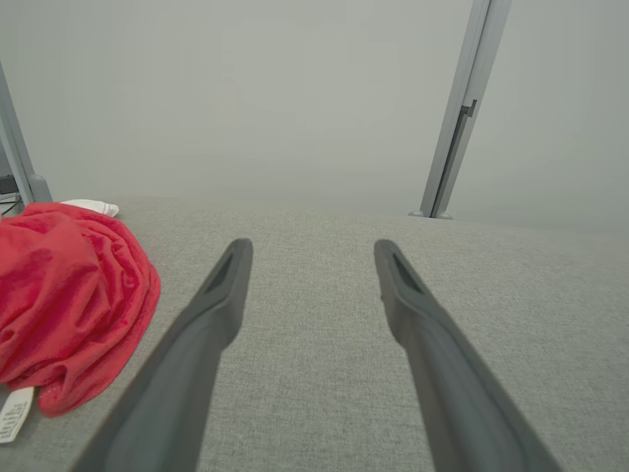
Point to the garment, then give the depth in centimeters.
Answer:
[23,295], 20.4 centimeters

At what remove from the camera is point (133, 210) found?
439 mm

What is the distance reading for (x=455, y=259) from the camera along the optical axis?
1.217ft

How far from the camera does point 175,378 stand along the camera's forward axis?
64 mm

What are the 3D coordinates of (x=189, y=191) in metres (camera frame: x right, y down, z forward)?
(-0.313, -0.111, 0.806)

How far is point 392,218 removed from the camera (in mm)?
461

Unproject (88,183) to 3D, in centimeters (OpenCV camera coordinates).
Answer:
(-58.1, -13.4, 82.5)

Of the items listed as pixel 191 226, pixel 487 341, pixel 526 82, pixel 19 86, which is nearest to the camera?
pixel 487 341

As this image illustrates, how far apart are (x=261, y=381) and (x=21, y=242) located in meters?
0.223

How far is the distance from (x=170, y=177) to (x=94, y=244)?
540 mm

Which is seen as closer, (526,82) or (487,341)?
(487,341)

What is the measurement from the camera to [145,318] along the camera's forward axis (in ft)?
0.873

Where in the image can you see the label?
(9, 415)

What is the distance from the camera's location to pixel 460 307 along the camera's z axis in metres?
0.298

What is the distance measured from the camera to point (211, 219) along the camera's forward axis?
0.425m

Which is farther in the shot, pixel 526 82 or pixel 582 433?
pixel 526 82

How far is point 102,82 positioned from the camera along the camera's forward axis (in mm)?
689

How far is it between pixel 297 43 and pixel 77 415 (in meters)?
0.656

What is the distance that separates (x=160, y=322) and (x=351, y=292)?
0.168 metres
